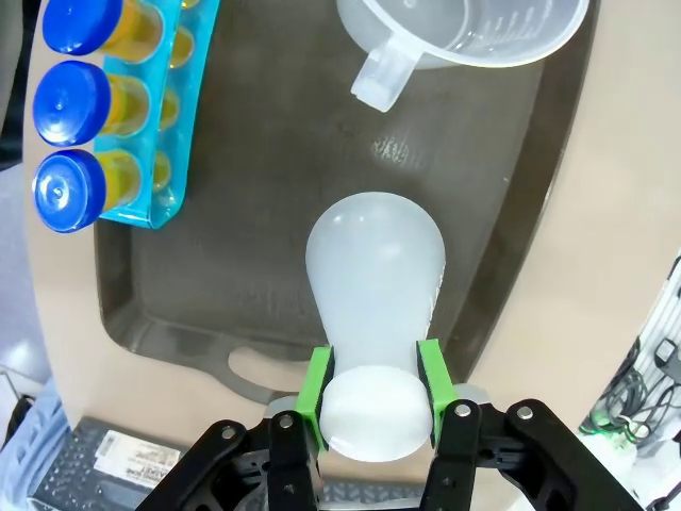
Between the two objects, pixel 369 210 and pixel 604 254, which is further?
pixel 604 254

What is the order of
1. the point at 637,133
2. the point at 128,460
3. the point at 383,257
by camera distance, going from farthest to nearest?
1. the point at 128,460
2. the point at 637,133
3. the point at 383,257

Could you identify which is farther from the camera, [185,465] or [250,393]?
[250,393]

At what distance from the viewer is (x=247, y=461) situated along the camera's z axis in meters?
0.097

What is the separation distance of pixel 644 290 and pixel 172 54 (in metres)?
0.429

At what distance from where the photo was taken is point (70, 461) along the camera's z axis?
0.276 meters

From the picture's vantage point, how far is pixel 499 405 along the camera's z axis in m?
0.347

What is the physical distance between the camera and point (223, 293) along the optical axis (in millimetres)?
274

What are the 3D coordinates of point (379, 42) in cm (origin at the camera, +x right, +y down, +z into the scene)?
(1.4, -8.4, 13.1)

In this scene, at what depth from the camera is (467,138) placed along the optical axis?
233 mm

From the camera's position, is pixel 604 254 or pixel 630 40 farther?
pixel 604 254

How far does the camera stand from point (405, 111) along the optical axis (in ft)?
0.736

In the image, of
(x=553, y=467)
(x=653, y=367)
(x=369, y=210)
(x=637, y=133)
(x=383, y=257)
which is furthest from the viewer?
(x=653, y=367)

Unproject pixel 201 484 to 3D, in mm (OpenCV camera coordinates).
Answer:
(-36, 57, 83)

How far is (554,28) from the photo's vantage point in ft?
0.362

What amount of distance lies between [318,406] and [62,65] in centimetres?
15.4

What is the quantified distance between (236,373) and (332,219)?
6.69 inches

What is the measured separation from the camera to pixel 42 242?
25.1 centimetres

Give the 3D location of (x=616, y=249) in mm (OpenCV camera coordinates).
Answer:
(238, -11, 279)

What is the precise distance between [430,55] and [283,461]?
0.132m

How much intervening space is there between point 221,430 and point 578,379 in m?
0.379

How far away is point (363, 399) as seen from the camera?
0.371ft

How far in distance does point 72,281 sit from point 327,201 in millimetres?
223
